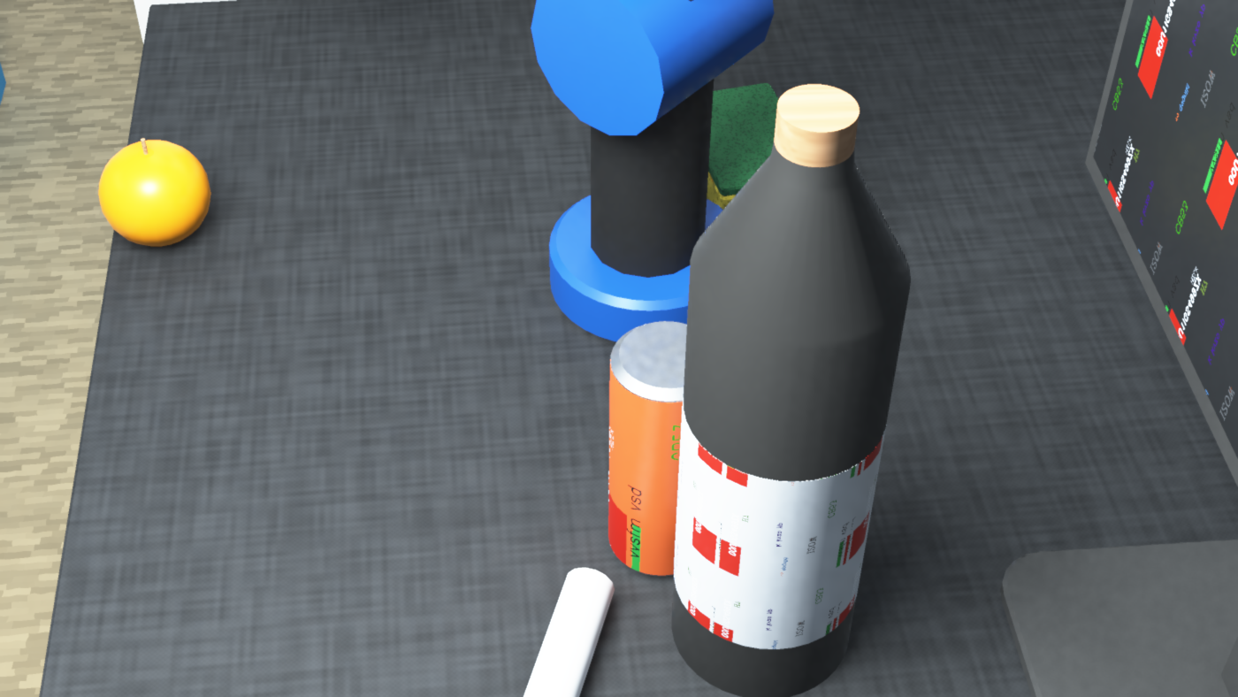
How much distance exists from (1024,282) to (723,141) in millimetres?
204

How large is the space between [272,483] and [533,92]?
0.382 m

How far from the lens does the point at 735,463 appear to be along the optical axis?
2.280 ft

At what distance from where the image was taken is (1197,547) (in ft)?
2.811

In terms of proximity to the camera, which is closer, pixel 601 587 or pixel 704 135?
pixel 601 587

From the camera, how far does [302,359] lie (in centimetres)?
96.4

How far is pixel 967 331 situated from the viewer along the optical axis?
98.7cm

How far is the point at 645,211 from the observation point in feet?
3.060

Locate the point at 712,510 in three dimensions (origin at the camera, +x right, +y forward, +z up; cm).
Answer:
(4.0, 72.4, -7.0)

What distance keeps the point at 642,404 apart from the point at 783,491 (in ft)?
0.315

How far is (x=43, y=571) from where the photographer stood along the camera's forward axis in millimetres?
1808

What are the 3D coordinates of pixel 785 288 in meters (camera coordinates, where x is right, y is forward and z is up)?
(0.063, 0.634, 0.023)

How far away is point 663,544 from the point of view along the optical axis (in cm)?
83.0

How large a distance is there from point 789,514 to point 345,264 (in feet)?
1.362

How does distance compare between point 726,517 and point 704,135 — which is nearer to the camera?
point 726,517

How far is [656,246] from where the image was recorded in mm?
950

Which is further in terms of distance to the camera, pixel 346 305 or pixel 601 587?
pixel 346 305
